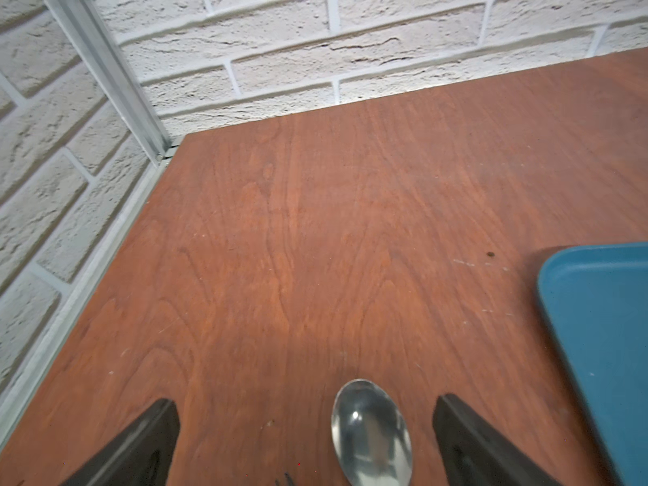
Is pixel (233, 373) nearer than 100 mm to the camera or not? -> nope
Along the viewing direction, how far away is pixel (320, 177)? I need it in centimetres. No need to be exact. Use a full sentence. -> In camera coordinates, pixel (320, 177) has a depth of 28 cm.
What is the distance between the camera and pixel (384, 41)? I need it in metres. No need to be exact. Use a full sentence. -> The distance between the lens and pixel (384, 41) is 0.35 m.
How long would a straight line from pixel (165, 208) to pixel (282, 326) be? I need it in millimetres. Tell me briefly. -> Straight-line distance, pixel (165, 208) to pixel (282, 326): 203 mm.
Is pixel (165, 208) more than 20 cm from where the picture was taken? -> yep
